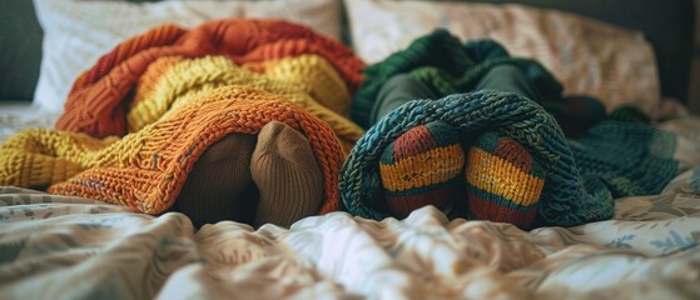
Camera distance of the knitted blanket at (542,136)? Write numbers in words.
Eight hundred ten millimetres.
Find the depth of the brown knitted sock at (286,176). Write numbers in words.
Eight hundred five millimetres.
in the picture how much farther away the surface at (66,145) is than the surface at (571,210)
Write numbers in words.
One hundred fifty millimetres.
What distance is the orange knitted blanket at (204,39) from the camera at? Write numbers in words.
One thousand two hundred sixteen millimetres.
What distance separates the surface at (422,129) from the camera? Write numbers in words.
Eight hundred eight millimetres.
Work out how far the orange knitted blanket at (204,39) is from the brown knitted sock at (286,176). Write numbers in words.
Five hundred four millimetres.
